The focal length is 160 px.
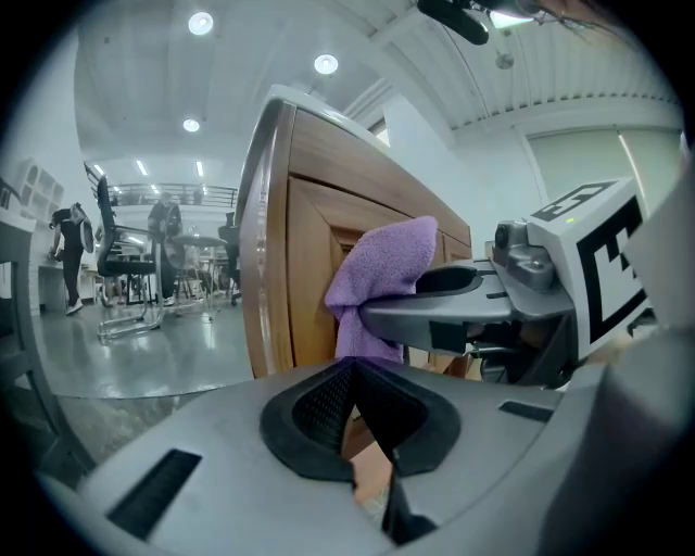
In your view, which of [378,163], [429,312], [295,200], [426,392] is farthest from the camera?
[378,163]

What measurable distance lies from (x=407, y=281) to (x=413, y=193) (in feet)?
0.550

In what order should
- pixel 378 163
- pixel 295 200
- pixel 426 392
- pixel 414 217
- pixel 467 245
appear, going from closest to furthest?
pixel 426 392 < pixel 295 200 < pixel 378 163 < pixel 414 217 < pixel 467 245

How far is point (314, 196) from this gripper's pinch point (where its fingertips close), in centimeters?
12.1

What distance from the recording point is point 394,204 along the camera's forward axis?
0.182 metres

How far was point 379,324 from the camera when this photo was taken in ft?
0.360

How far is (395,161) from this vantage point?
18.9 centimetres

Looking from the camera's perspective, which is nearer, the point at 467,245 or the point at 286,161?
the point at 286,161

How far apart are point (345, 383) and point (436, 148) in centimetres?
349.0

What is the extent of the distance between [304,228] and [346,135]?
4.56 inches

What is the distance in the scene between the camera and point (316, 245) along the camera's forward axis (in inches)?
4.65

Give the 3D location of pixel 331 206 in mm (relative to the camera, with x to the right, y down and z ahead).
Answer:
(-16, -57, 127)

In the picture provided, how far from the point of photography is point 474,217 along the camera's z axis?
198.3 cm

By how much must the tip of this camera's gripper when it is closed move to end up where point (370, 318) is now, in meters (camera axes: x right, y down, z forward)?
(0.006, -0.024, 0.003)

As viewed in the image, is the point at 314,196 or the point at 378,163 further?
the point at 378,163

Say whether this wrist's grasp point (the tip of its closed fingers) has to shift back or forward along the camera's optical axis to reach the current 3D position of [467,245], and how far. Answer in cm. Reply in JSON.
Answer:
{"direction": "forward", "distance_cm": 31.1}

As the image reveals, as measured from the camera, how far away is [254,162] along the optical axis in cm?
16.0

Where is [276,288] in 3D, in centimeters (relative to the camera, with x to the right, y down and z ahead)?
(-4.7, 0.7, 9.6)

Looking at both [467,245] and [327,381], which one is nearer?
[327,381]

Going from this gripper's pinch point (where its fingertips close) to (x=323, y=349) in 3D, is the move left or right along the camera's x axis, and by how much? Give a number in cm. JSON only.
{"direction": "left", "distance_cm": 3.0}

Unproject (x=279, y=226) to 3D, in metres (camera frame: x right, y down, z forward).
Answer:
(-0.046, -0.033, 0.098)

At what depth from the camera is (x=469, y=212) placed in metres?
2.019

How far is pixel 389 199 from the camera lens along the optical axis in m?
0.175

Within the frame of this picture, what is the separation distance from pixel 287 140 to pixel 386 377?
0.562 feet

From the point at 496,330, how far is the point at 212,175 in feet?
18.819

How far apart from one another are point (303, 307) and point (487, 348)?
0.401 feet

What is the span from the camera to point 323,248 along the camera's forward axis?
0.122 metres
